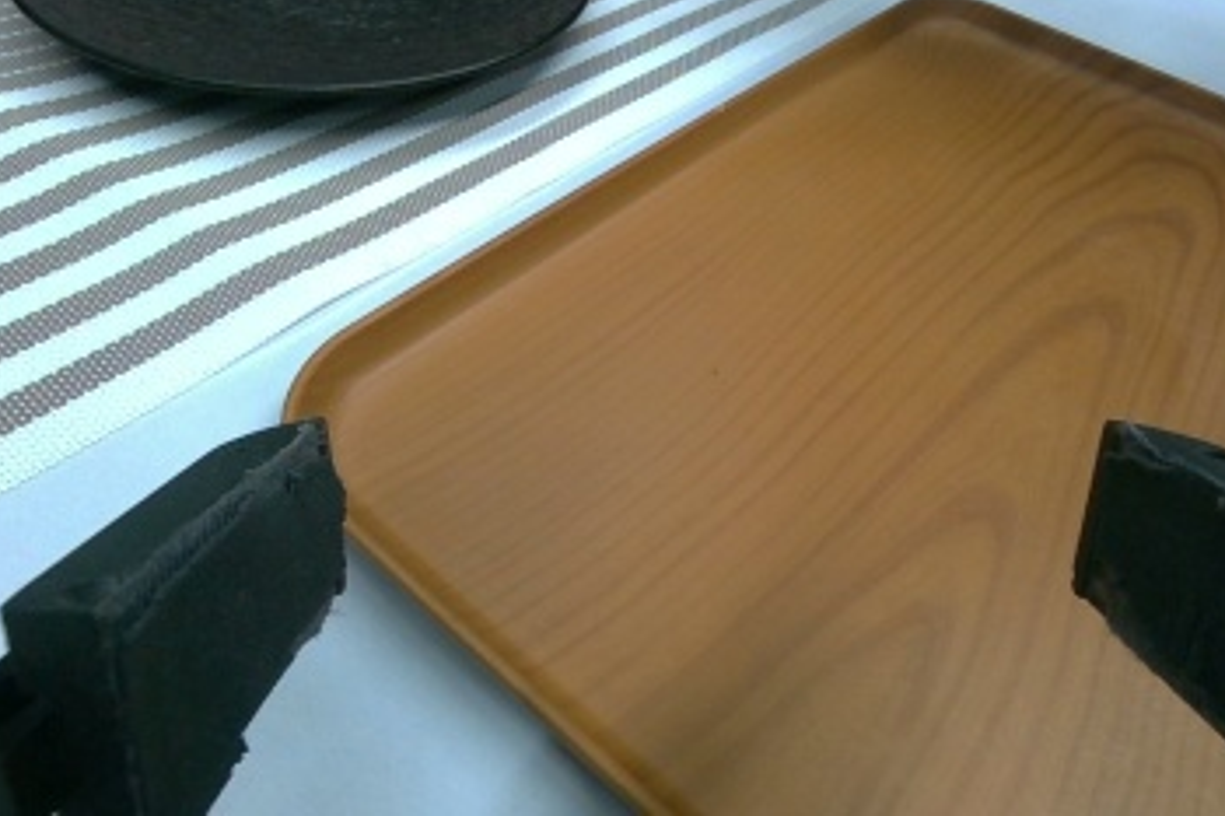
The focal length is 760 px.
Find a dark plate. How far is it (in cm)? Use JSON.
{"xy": [327, 36], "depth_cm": 28.1}
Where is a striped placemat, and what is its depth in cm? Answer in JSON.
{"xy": [138, 218], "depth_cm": 21.9}
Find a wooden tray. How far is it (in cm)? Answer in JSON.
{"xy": [715, 425], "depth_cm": 19.2}
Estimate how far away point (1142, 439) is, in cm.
8.0
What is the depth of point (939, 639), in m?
0.162
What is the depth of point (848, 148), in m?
0.282
